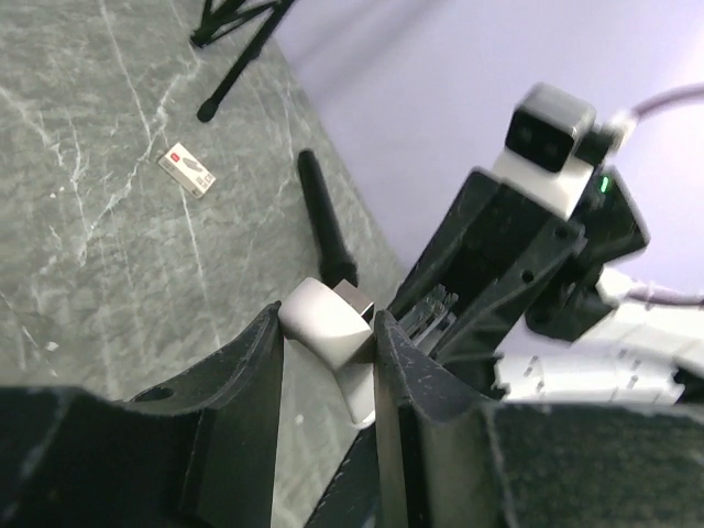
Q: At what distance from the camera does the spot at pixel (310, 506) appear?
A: About 16.5 inches from the camera.
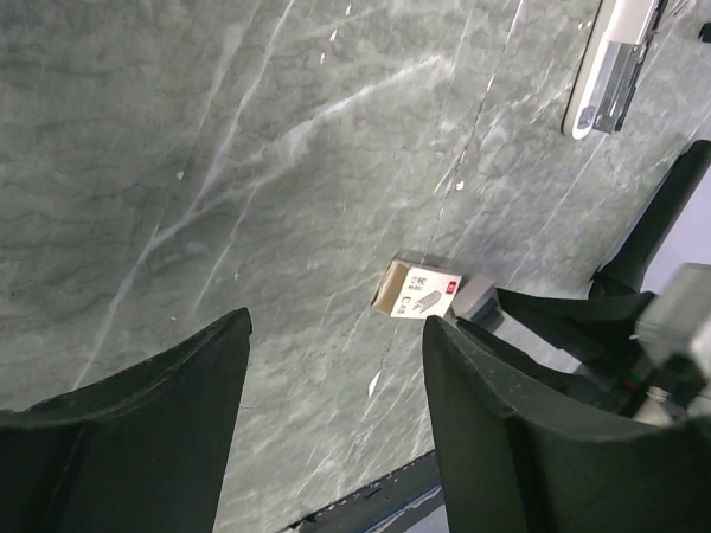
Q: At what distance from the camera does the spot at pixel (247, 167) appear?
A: About 6.7 inches from the camera.
